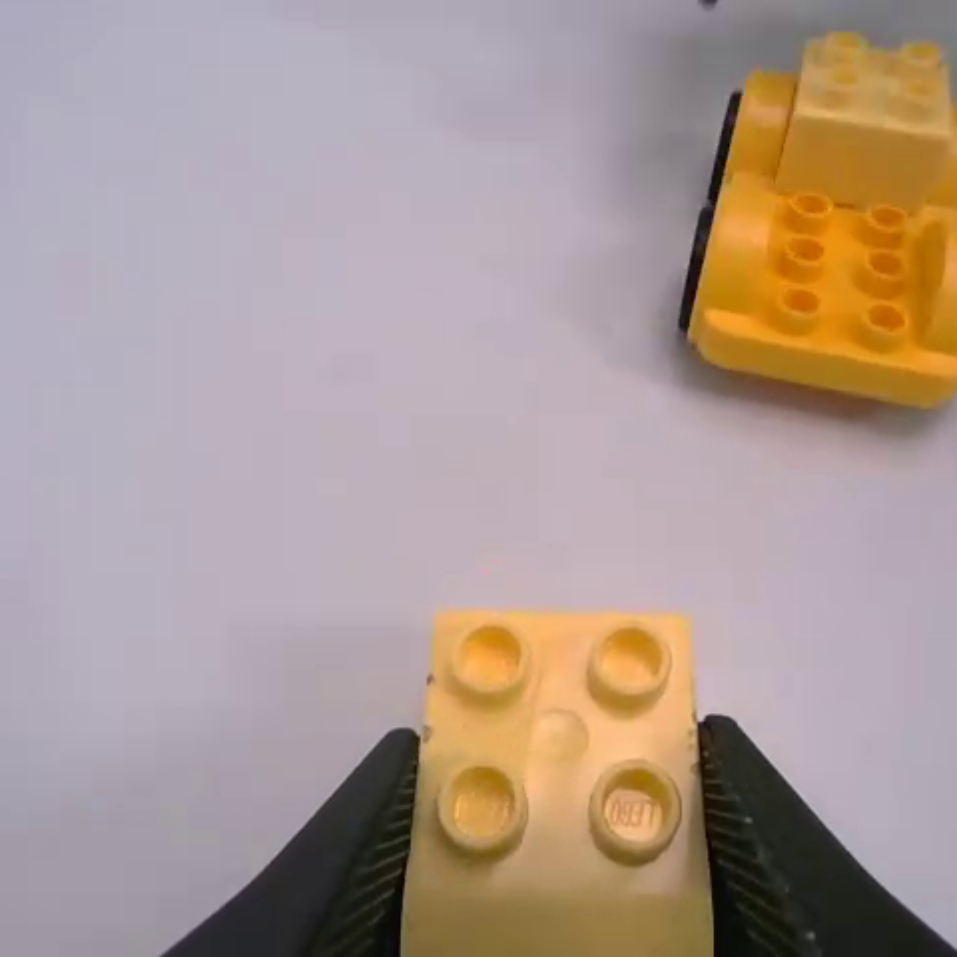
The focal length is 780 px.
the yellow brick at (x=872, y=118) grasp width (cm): 3.1
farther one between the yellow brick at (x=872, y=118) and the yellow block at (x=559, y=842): yellow brick
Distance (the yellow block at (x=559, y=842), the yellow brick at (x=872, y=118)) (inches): 5.8
